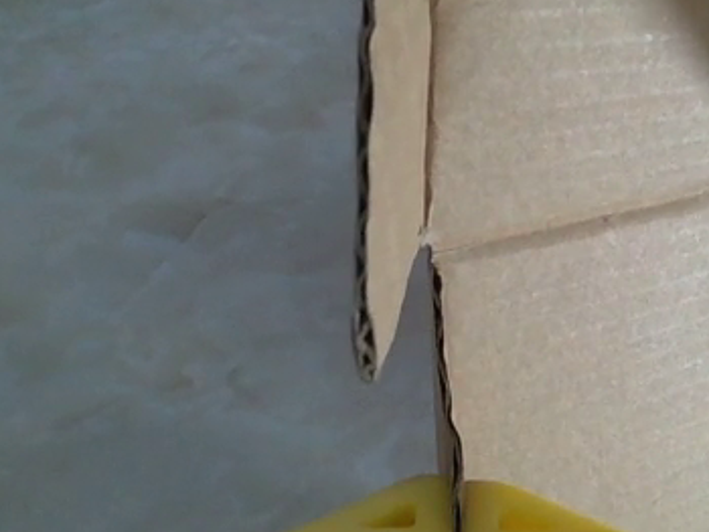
What distance is point 622,51 from the camera at, in centimeters?
Answer:
10.2
What's the straight distance from point 624,387 over to point 416,524, in centimeters?
Answer:
5.6
How far do you reckon point 142,397 is from point 592,450, in centimeters?
Answer:
22.2
